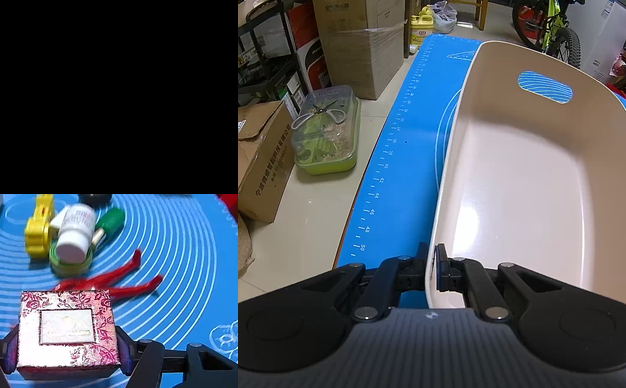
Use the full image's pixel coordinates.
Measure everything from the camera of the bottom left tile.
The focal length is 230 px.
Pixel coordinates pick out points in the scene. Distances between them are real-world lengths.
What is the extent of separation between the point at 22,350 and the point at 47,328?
1.7 cm

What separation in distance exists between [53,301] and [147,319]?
5.36 inches

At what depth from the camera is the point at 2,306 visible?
0.224m

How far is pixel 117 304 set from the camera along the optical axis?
9.59 inches

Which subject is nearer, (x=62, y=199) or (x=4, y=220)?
(x=4, y=220)

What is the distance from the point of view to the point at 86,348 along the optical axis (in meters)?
0.111

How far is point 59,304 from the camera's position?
4.78 inches

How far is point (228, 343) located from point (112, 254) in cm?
17.7

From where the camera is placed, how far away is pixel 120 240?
0.981 feet

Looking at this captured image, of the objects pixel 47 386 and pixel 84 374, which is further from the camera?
pixel 47 386

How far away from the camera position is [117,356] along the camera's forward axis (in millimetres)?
111

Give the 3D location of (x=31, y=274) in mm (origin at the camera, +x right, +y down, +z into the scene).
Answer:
(-102, -19, 253)

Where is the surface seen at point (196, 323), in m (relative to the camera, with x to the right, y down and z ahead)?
(0.087, 0.035, 0.242)

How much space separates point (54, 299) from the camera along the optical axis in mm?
122

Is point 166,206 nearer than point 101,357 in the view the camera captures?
No

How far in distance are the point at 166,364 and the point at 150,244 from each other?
0.227m

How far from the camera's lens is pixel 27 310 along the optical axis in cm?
11.5
